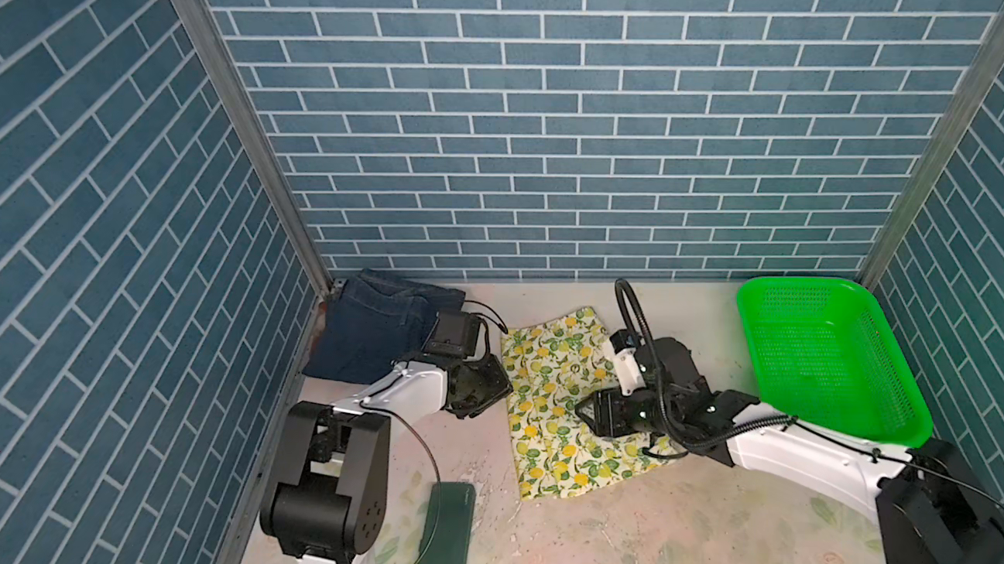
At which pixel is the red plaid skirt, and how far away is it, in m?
(323, 306), 1.120 m
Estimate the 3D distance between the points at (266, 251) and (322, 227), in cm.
13.9
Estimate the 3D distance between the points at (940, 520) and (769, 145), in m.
0.731
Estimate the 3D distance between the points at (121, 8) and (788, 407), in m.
1.174
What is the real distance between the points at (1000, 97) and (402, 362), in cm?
99.5
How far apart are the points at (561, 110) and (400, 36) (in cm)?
27.5
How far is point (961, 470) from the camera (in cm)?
48.9
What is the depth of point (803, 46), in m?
0.898
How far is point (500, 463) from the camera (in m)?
0.967
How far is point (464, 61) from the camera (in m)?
0.910
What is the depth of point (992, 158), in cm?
91.3
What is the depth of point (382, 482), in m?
0.542
